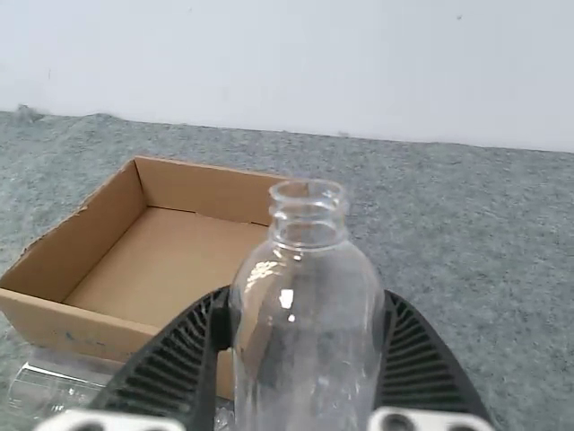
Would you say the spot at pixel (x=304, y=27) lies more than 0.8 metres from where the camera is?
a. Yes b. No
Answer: b.
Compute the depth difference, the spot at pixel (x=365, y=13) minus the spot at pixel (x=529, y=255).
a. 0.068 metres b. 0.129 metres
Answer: a.
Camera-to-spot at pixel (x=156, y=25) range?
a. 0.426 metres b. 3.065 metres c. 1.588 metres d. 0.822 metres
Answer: a.
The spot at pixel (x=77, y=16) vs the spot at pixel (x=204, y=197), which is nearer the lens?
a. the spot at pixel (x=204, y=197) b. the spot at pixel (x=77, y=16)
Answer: a.
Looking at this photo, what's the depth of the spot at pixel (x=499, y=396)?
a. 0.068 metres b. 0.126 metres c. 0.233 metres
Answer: c.
